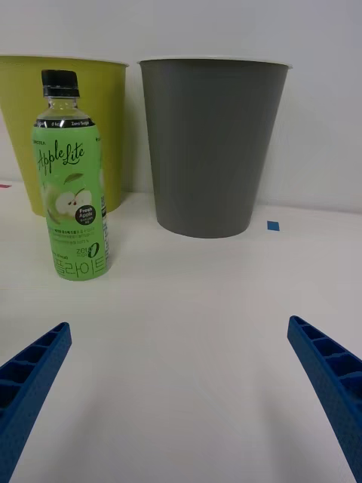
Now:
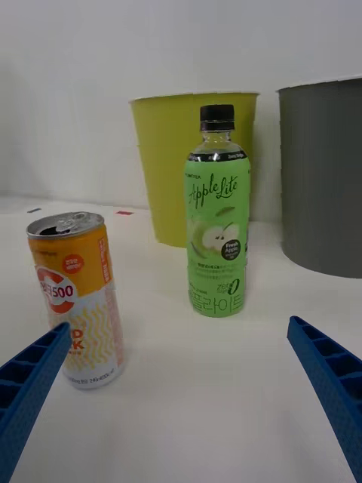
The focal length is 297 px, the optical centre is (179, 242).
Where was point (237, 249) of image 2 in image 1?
[91, 214]
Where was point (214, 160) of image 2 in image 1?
[60, 126]
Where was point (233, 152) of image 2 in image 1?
[78, 119]
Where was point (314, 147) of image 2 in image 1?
[169, 120]
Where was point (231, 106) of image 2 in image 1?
[73, 72]
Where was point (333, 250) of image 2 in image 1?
[192, 215]
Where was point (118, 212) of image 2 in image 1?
out of view
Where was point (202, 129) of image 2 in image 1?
[45, 94]
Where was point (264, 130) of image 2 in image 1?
[139, 102]
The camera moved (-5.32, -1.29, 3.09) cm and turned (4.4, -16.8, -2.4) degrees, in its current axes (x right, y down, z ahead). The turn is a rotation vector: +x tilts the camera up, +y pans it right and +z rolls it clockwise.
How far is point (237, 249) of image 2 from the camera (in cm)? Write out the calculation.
In image 1: (91, 214)
Lens distortion: small
Without the rotation = (91, 214) rotated by (-4.4, 16.8, 2.4) degrees = (181, 236)
Shift in x = 181 - 237 = -56 px
Pixels from centre = 181 - 179 = 2 px
Depth = (focal length * move right - pixels from centre * move ahead) / shift = (297 * (-5.32) - 2 * 3.09) / (-56) = (-1580.04 - 6.18) / (-56) = -1586.22 / (-56) = 28.3 cm
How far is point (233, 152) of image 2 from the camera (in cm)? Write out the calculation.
In image 1: (78, 119)
Lens distortion: small
Without the rotation = (78, 119) rotated by (-4.4, 16.8, 2.4) degrees = (174, 148)
Shift in x = 174 - 233 = -59 px
Pixels from centre = 174 - 179 = -5 px
Depth = (focal length * move right - pixels from centre * move ahead) / shift = (297 * (-5.32) - (-5) * 3.09) / (-59) = (-1580.04 - (-15.45)) / (-59) = -1564.59 / (-59) = 26.5 cm
